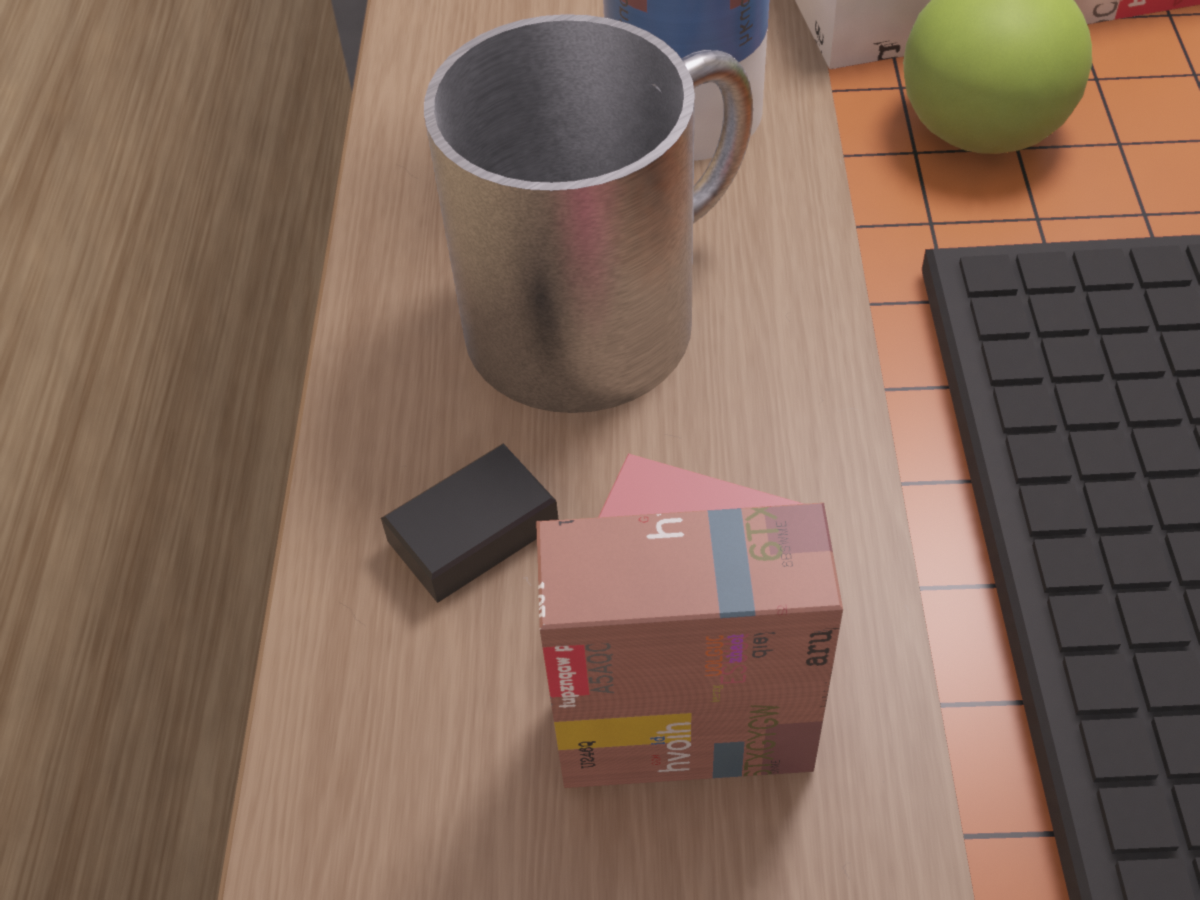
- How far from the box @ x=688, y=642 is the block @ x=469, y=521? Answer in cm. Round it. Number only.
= 12
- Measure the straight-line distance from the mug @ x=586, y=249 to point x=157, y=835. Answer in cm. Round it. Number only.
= 73
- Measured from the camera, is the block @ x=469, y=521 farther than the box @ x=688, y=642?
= yes
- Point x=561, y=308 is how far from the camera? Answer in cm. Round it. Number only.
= 42
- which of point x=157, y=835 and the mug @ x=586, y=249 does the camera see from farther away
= point x=157, y=835
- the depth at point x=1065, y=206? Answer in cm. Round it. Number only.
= 51
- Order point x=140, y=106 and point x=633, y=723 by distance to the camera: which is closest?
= point x=633, y=723
